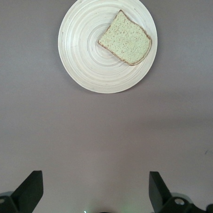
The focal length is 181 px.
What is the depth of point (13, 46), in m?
0.591
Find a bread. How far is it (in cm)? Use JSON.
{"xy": [125, 38], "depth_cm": 54.7}
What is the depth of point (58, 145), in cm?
65.6
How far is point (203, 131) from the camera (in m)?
0.626
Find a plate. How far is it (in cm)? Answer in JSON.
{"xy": [81, 56], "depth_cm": 57.9}
